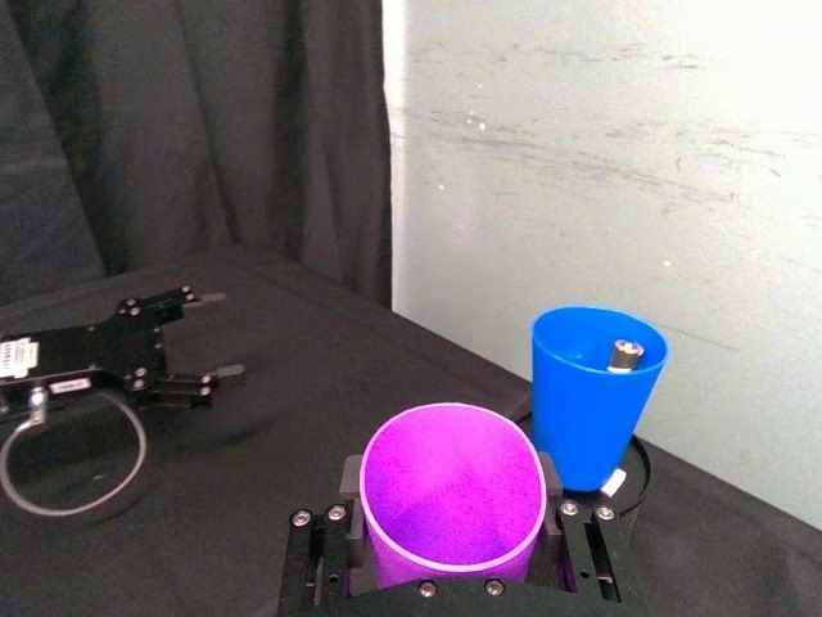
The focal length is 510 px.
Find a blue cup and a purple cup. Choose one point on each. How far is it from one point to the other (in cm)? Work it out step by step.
Blue cup: at (588, 405), depth ≈ 22.8 cm
Purple cup: at (452, 481), depth ≈ 17.2 cm
Gap across the image ≈ 6.8 cm
Depth gap = 22.8 - 17.2 = 5.6 cm
Distance = sqrt(gap across the image^2 + depth gap^2) = sqrt(6.8^2 + 5.6^2) = 8.8 cm
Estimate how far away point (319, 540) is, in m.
0.139
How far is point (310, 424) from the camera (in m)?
0.463
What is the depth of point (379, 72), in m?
0.860
